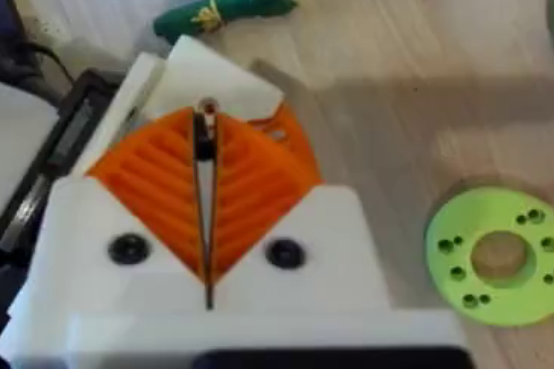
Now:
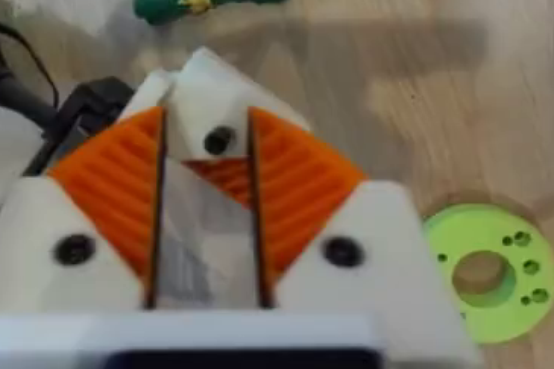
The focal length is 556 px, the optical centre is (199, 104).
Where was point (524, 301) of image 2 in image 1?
[547, 280]
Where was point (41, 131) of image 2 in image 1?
[56, 110]
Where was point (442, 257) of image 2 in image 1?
[458, 239]
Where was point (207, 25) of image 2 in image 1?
[221, 40]
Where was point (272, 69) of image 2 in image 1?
[283, 74]
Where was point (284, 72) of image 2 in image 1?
[294, 76]
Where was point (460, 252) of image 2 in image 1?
[476, 234]
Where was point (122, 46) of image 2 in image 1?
hidden
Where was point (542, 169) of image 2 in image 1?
[551, 148]
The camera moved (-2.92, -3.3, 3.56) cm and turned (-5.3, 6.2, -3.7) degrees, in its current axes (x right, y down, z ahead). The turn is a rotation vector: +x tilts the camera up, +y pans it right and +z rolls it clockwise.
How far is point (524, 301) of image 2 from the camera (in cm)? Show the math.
In image 1: (547, 280)
Lens distortion: small
Without the rotation = (547, 280) rotated by (5.3, -6.2, 3.7) degrees = (452, 235)
Disparity in x = 452 - 524 = -72 px
Pixels from centre = 452 - 199 = 253 px
Depth = (focal length × move right - pixels from centre × move ahead) / disparity = (556 × (-2.92) - 253 × 3.56) / (-72) = (-1623.52 - 900.68) / (-72) = -2524.2 / (-72) = 35.1 cm
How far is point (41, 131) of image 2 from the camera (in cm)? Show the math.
In image 1: (56, 110)
Lens distortion: small
Without the rotation = (56, 110) rotated by (5.3, -6.2, 3.7) degrees = (-9, 46)
Disparity in y = 46 - 131 = -85 px
Pixels from centre = 46 - 104 = -58 px
Depth = (focal length × move down - pixels from centre × move ahead) / disparity = (556 × (-3.3) - (-58) × 3.56) / (-85) = (-1834.8 - (-206.48)) / (-85) = -1628.32 / (-85) = 19.2 cm
